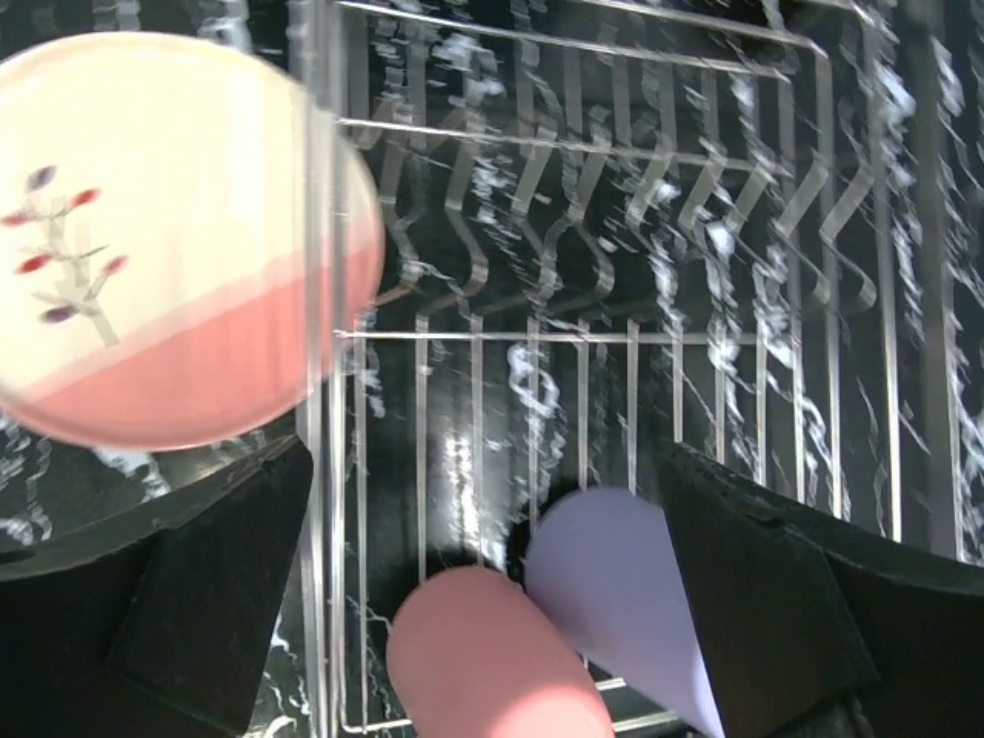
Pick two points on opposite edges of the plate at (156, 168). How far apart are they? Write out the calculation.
Actual size ≈ 20.6 cm
Opposite edges: (192, 39), (192, 445)
Apparent size = 445 − 39 = 406 px
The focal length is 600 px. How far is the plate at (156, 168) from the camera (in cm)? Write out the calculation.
Depth = focal length × actual size / apparent size = 600 × 20.6 / 406 = 30.4 cm
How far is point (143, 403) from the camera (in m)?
0.28
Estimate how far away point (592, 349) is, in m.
0.36
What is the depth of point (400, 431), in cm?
32.9
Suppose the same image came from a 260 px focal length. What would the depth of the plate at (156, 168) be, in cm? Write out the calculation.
Depth = focal length × actual size / apparent size = 260 × 20.6 / 406 = 13.2 cm
